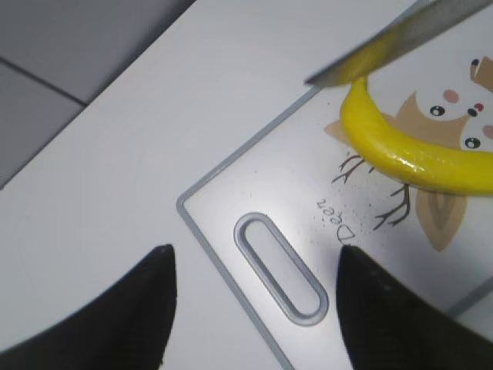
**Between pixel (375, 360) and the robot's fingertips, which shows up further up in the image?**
In the image, the robot's fingertips appear further up.

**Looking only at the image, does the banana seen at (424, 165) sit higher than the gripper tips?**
Yes.

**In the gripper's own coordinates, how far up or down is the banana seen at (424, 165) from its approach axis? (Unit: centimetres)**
The up/down offset of the banana seen at (424, 165) from the tool axis, in the gripper's frame, is 2.4 centimetres down.

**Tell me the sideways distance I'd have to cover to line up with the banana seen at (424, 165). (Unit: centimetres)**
To be in line with the banana seen at (424, 165), the fingertips should slide 13.1 centimetres to the right.

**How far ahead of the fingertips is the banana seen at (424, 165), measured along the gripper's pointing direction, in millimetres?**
In the gripper's forward direction, the gap from the tips to the banana seen at (424, 165) measures 175 millimetres.

